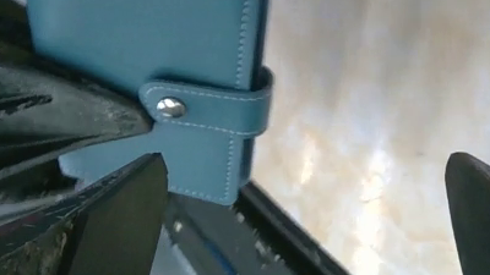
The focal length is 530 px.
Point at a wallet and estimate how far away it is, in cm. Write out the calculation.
Location: (148, 6)
Edge pixels: (33, 44), (273, 85)
Span in pixels = sqrt((273 - 33)^2 + (85 - 44)^2) = 243 px
True span: about 8.1 cm
Depth = focal length * true span / span in pixels = 530 * 8.1 / 243 = 17.7 cm
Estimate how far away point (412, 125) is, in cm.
22.0
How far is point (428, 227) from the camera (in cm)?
22.5
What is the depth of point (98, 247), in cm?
10.1
